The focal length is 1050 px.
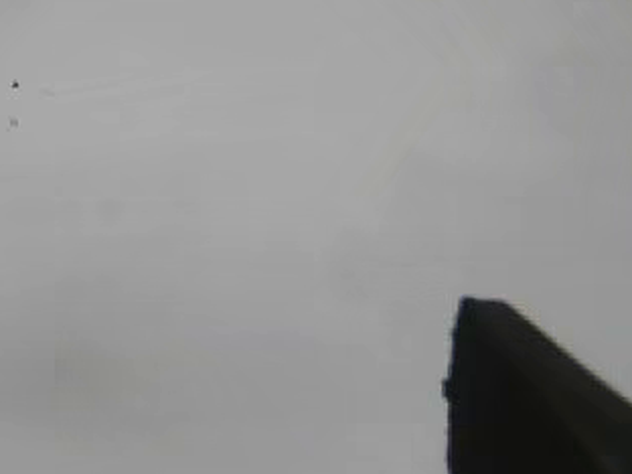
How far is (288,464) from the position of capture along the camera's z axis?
13.88 inches

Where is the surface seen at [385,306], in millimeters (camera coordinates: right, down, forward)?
(24, 24, 382)

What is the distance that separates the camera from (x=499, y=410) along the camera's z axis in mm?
102

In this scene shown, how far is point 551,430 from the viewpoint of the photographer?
0.315 feet

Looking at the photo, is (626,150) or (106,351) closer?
(106,351)

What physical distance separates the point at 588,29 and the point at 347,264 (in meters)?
0.153

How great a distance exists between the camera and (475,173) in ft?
1.349

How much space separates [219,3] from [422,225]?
13.6 cm

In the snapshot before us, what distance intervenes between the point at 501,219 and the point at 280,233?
82mm

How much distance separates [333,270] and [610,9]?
17.5 centimetres

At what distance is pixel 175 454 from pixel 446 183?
0.145 m

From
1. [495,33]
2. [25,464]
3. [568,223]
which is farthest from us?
[495,33]

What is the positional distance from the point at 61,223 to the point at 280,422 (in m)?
0.112

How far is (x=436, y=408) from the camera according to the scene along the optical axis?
0.119 m

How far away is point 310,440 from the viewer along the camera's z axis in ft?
1.171

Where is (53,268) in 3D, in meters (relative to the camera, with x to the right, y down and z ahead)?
(-0.097, 0.012, 0.382)

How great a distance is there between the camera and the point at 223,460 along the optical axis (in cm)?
35.2

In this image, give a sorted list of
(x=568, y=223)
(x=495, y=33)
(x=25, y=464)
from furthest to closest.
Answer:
(x=495, y=33) > (x=568, y=223) > (x=25, y=464)

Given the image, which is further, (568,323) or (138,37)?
(138,37)

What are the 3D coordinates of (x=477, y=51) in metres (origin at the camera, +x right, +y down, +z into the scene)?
(0.067, -0.077, 0.441)

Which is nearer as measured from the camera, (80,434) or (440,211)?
(80,434)

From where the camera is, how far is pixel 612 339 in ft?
1.246

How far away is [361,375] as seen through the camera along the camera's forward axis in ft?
1.209
